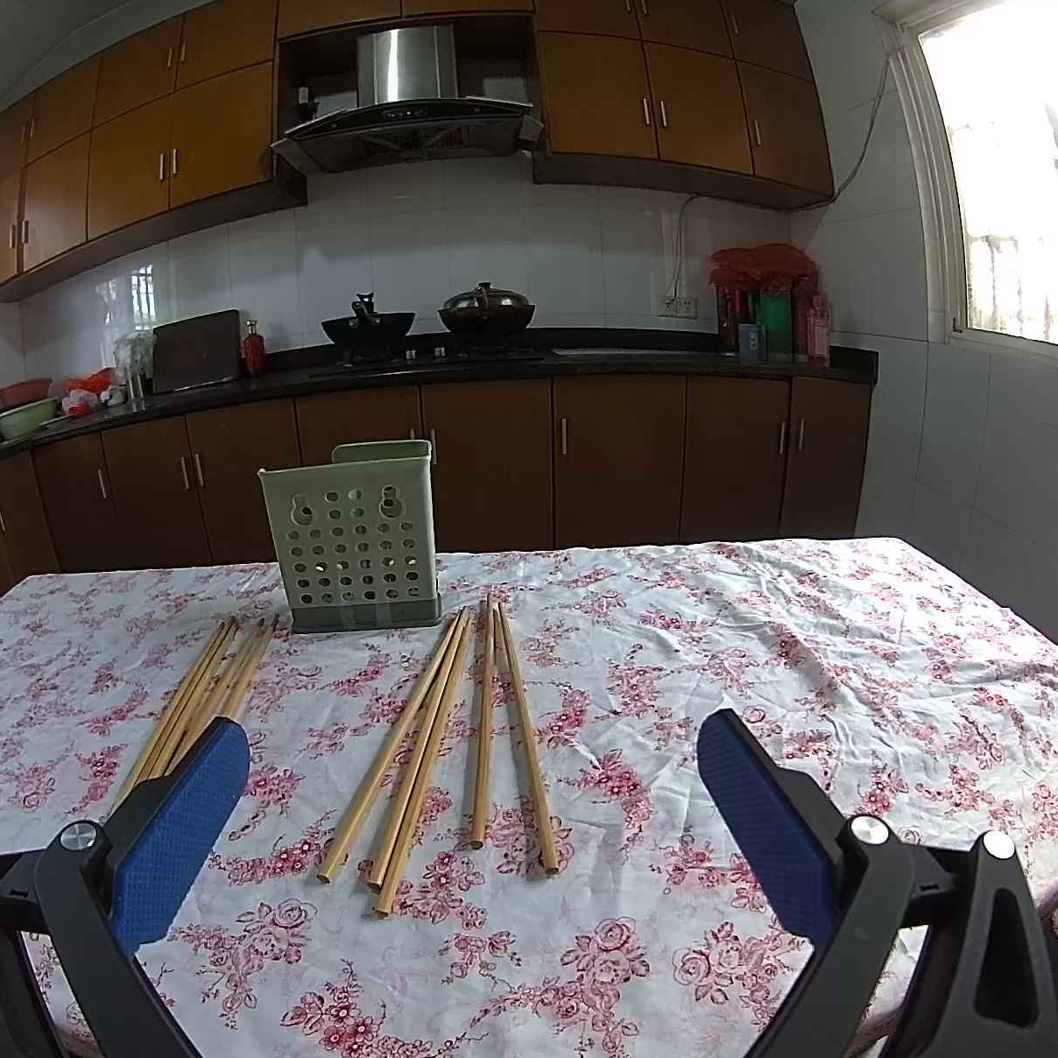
the perforated holder at 351,522 width across (centimeters) = 12.7
the perforated holder at 351,522 camera range (centimeters) = 40.5
the cloth at 589,997 range from camera (centimeters) = 16.3
